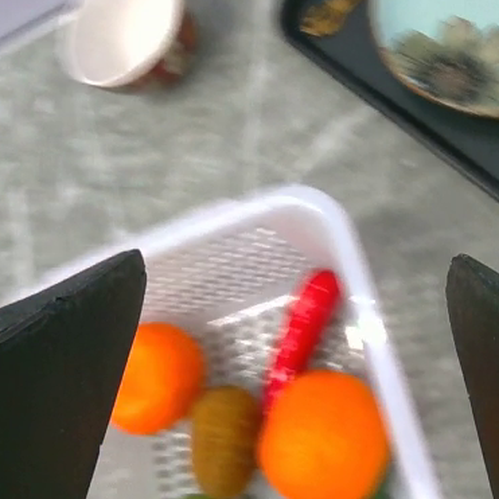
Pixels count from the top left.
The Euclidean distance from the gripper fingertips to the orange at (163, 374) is 23.6 centimetres.
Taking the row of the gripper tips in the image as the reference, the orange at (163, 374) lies below it.
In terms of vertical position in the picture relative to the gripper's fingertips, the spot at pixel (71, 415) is further down.
